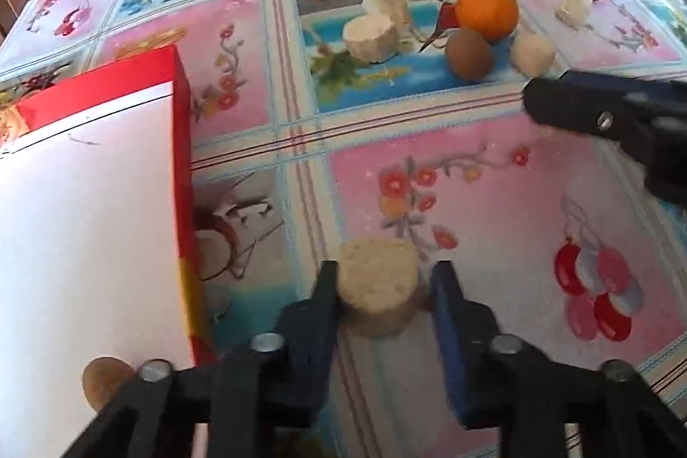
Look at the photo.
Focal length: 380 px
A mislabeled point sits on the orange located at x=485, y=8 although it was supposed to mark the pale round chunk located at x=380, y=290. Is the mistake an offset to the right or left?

Right

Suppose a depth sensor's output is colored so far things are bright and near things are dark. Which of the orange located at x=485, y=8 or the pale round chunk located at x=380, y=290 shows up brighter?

The orange

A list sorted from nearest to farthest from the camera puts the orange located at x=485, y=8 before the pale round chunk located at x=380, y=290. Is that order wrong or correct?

Wrong

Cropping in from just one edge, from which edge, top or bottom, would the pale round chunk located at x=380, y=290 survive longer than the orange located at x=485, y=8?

Top

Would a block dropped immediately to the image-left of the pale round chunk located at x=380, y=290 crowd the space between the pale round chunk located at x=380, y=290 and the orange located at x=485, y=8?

No

